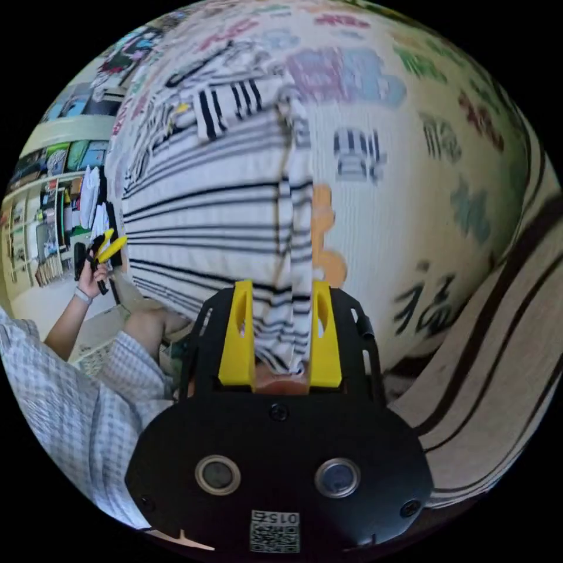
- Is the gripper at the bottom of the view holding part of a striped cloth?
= Yes
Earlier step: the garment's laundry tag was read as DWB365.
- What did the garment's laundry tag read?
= DWB365
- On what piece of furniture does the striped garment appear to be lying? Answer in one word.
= Bed
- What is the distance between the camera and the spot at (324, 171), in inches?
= 7.4
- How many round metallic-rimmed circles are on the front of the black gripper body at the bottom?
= Two
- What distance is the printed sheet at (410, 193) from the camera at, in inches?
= 6.3
